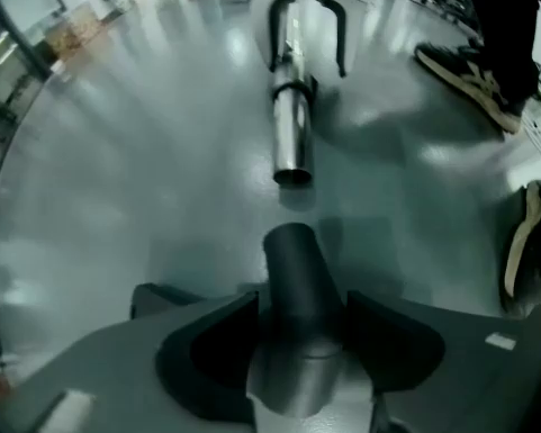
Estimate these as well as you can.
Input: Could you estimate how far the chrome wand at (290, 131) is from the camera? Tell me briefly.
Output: About 12.0 cm from the camera.
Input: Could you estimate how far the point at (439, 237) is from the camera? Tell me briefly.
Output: About 11.6 cm from the camera.
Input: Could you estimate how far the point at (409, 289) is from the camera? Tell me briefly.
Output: About 11.0 cm from the camera.
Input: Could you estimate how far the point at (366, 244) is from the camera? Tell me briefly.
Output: About 12.5 cm from the camera.
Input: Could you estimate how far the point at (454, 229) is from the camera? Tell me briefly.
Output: About 11.4 cm from the camera.
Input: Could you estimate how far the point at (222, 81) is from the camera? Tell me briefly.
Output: About 18.8 cm from the camera.
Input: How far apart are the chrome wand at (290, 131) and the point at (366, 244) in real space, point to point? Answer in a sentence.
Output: I'd say 11.0 cm.
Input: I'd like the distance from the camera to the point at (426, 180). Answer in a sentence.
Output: Its depth is about 13.0 cm.
